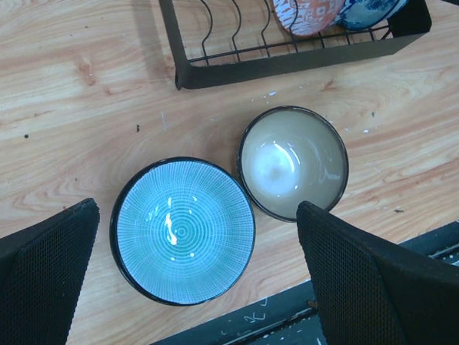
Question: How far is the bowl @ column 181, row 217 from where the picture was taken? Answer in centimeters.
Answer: 28.8 cm.

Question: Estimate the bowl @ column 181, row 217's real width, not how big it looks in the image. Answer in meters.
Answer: 0.116 m.

